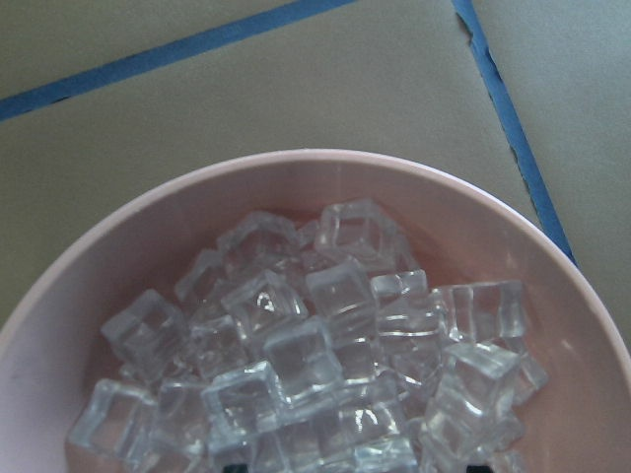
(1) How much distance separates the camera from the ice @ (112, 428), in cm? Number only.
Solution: 17.0
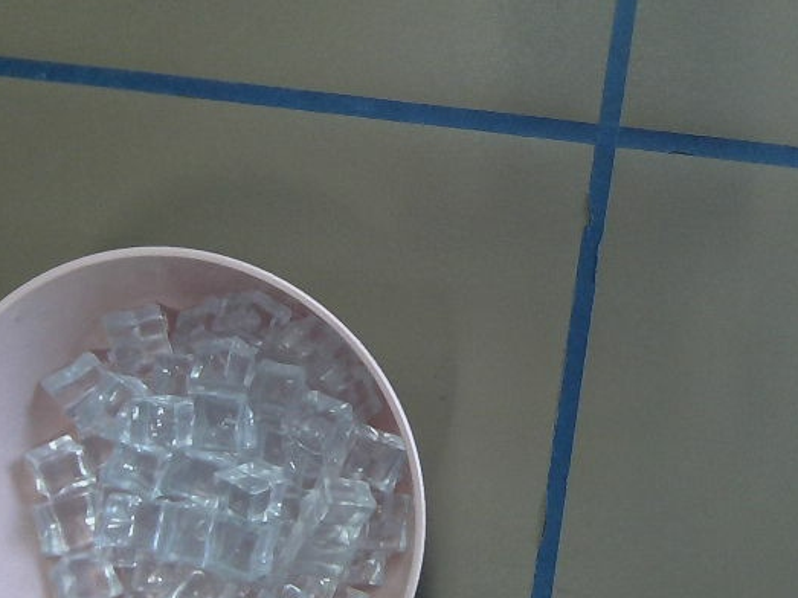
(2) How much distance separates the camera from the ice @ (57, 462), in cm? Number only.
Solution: 31.9
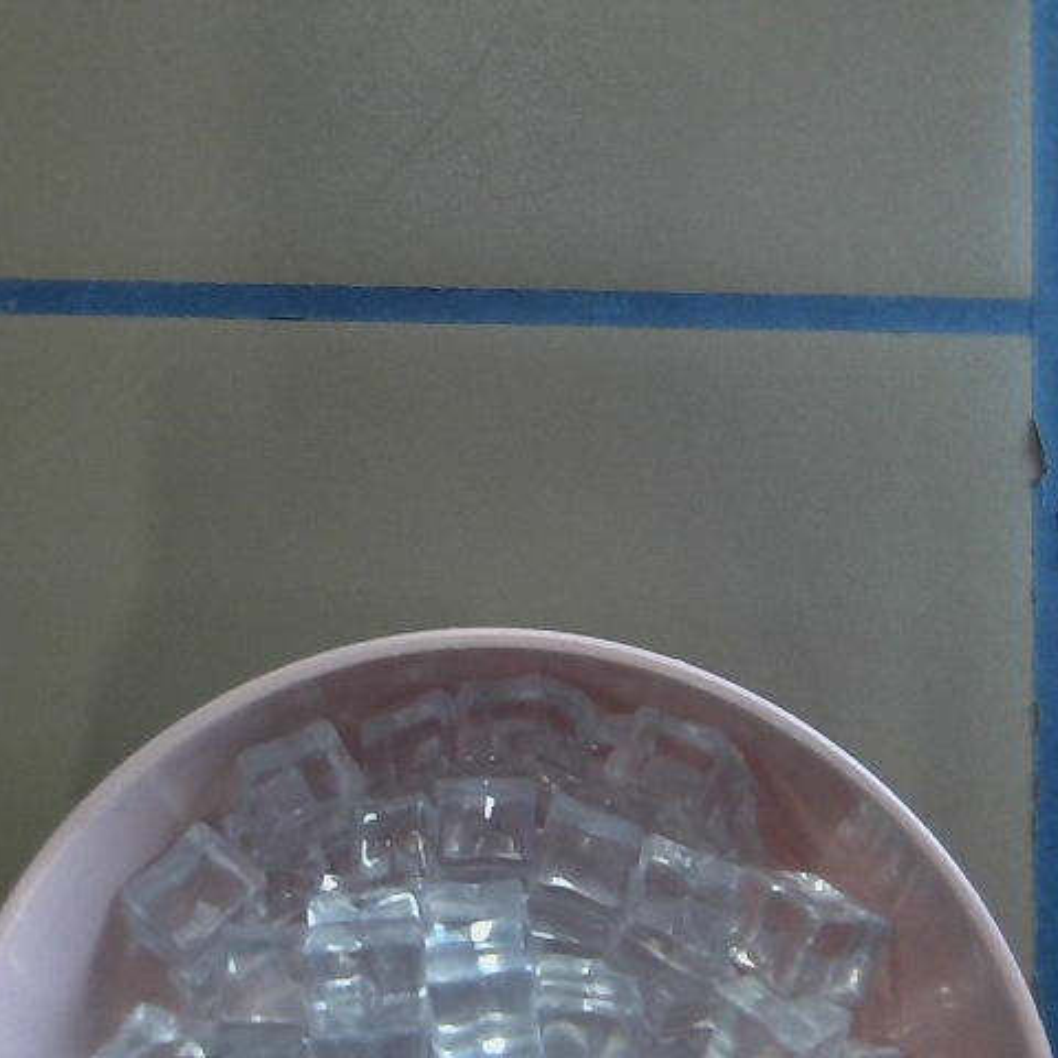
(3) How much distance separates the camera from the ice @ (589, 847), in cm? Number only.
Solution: 22.4
